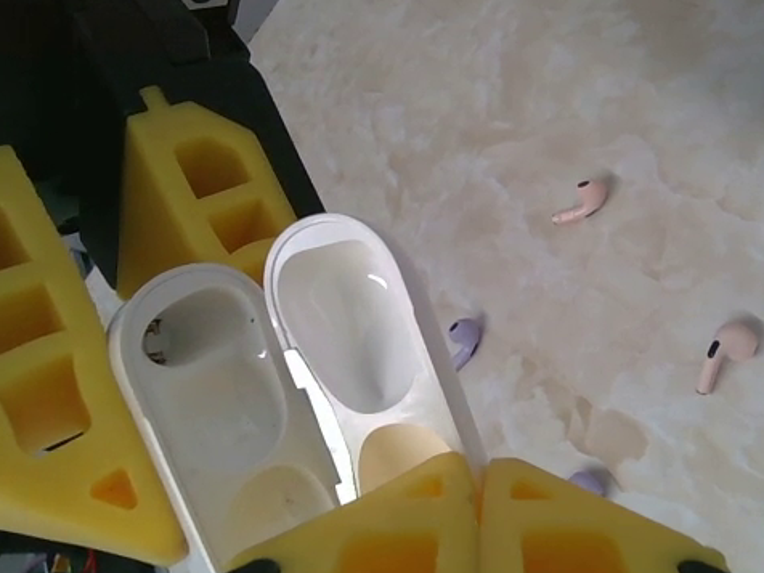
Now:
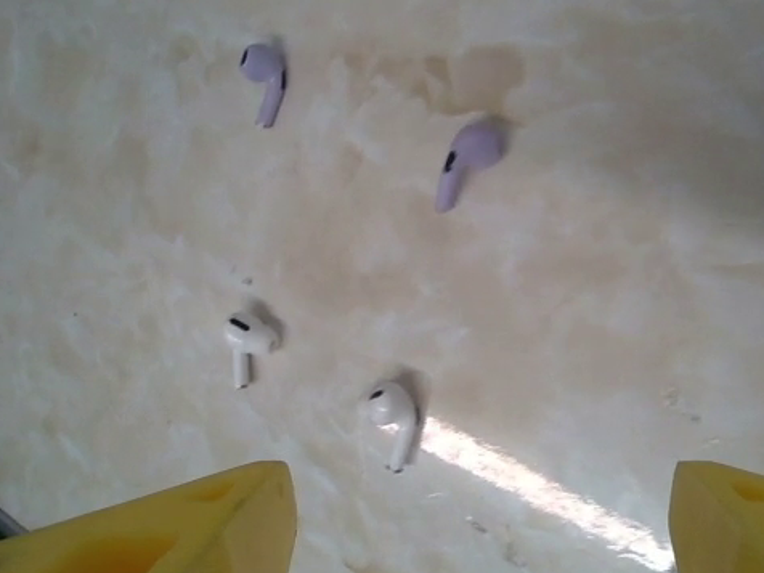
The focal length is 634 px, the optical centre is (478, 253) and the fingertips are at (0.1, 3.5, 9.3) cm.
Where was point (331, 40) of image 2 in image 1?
[518, 340]
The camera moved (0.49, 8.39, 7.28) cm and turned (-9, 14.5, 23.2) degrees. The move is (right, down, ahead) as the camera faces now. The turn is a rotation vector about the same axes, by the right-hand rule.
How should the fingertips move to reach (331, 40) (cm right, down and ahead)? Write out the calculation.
Match in image 1: (518, 340)
Lens distortion: small
Without the rotation = (518, 340) rotated by (9, -14.5, -23.2) degrees = (372, 252)
Disparity in y = 252 - 40 = 212 px
Pixels from centre = 252 - 253 = -1 px
Depth = (focal length * move down - pixels from centre * move ahead) / disparity = (634 * 8.39 - (-1) * 7.28) / 212 = (5319.26 - (-7.28)) / 212 = 5326.54 / 212 = 25.1 cm
Right of the camera = (x - centre x) * depth / focal length = (331 - 478) * 25.1 / 634 = -5.8 cm
Down from the camera = (y - centre y) * depth / focal length = (40 - 253) * 25.1 / 634 = -8.4 cm
From the fingertips = (right, down, depth) - fingertips = (-5.8, -8.4, 25.1) - (0.1, 3.5, 9.3) = (-5.9, -11.9, 15.8) cm
Between the fingers? no
